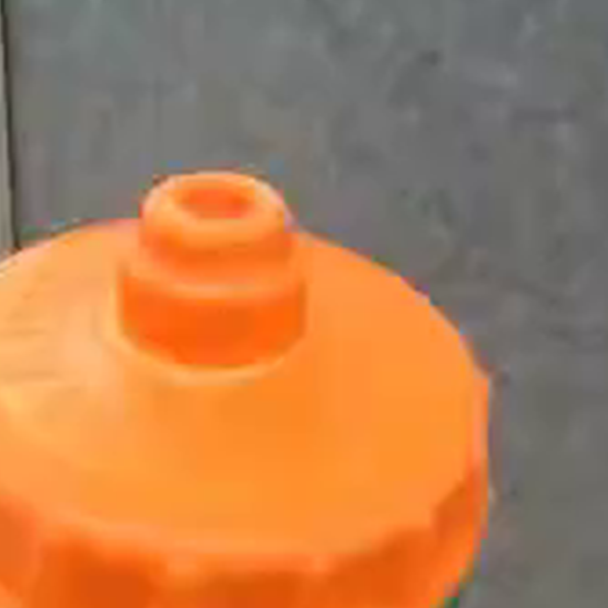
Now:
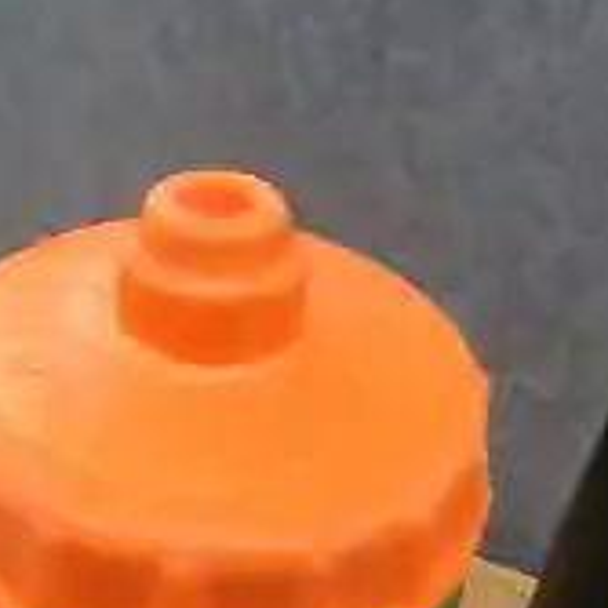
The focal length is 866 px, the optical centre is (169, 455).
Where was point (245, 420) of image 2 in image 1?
moved
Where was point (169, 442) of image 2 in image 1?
moved
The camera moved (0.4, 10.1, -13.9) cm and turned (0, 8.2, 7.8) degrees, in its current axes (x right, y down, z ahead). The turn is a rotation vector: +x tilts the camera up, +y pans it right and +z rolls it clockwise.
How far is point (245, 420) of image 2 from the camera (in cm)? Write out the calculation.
In image 1: it moved, so can't triangulate
Depth by eye: about 7.9 cm
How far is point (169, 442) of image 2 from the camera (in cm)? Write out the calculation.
In image 1: it moved, so can't triangulate
Depth by eye: about 7.8 cm
